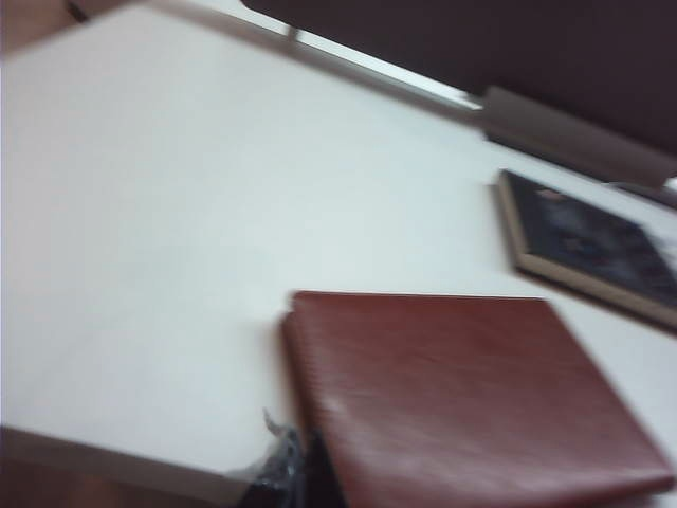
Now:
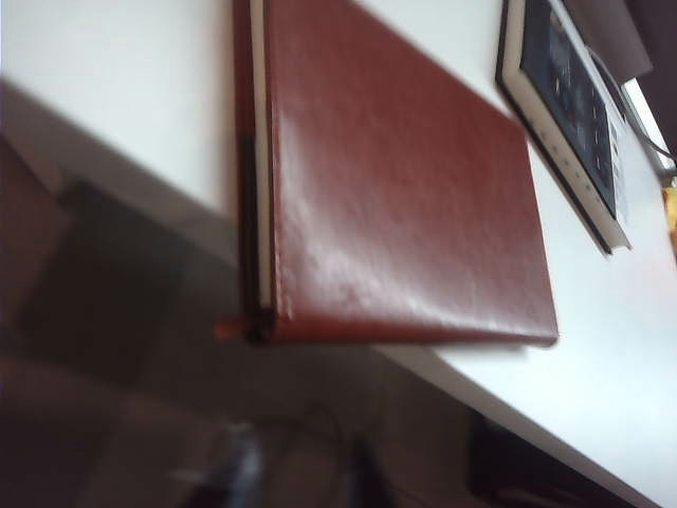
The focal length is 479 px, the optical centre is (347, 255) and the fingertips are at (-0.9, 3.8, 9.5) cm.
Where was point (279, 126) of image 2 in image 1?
[331, 409]
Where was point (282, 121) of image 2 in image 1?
[332, 403]
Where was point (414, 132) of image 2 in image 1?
[436, 360]
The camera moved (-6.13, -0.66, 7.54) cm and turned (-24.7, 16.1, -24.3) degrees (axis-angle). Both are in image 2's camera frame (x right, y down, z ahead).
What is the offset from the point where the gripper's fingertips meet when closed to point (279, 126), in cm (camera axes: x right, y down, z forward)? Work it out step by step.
In image 1: (331, 409)
Lens distortion: small
Without the rotation = (331, 409) rotated by (24.7, -16.1, 24.3) degrees = (176, 155)
Disparity in x = 176 - 279 = -103 px
Pixels from centre = 176 - 347 = -171 px
Depth = (focal length * move right - pixels from centre * move ahead) / disparity = (479 * (-6.13) - (-171) * 7.54) / (-103) = (-2936.27 - (-1289.34)) / (-103) = -1646.93 / (-103) = 16.0 cm
Right of the camera = (x - centre x) * depth / focal length = (279 - 347) * 16.0 / 479 = -2.3 cm
Down from the camera = (y - centre y) * depth / focal length = (126 - 255) * 16.0 / 479 = -4.3 cm
Offset = (right, down, depth) - fingertips = (-2.3, -4.3, 16.0) - (-0.9, 3.8, 9.5) = (-1.4, -8.1, 6.5) cm
Would closing now pinch that exact spot? no
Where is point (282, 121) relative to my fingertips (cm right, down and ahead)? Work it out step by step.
In image 1: (332, 403)
Lens distortion: small
Without the rotation = (332, 403) rotated by (24.7, -16.1, 24.3) degrees = (179, 149)
Disparity in x = 179 - 282 = -103 px
Pixels from centre = 179 - 347 = -168 px
Depth = (focal length * move right - pixels from centre * move ahead) / disparity = (479 * (-6.13) - (-168) * 7.54) / (-103) = (-2936.27 - (-1266.72)) / (-103) = -1669.55 / (-103) = 16.2 cm
Right of the camera = (x - centre x) * depth / focal length = (282 - 347) * 16.2 / 479 = -2.2 cm
Down from the camera = (y - centre y) * depth / focal length = (121 - 255) * 16.2 / 479 = -4.5 cm
Offset = (right, down, depth) - fingertips = (-2.2, -4.5, 16.2) - (-0.9, 3.8, 9.5) = (-1.3, -8.3, 6.7) cm
Would closing now pinch that exact spot? no
